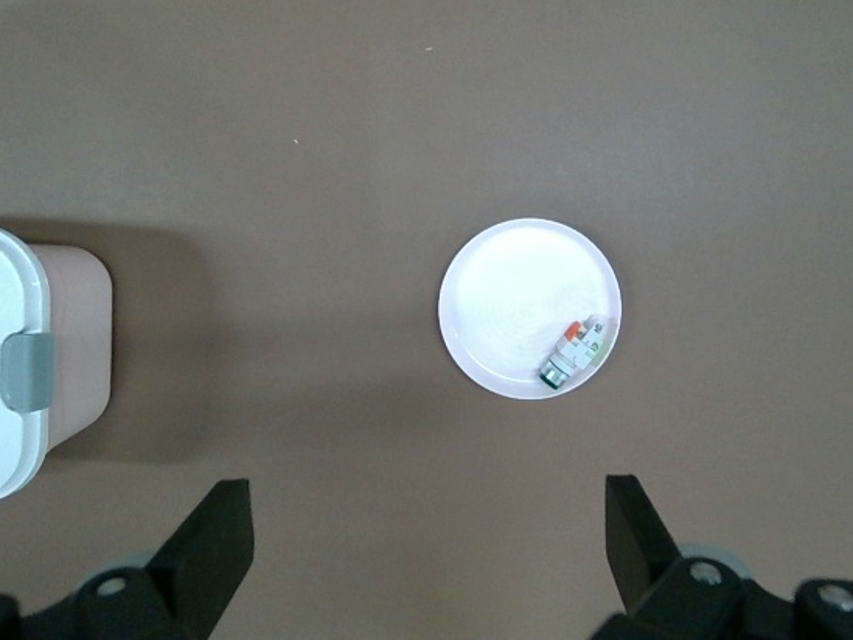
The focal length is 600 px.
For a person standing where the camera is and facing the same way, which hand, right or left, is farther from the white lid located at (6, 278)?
right

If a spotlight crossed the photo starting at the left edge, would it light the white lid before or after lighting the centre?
before

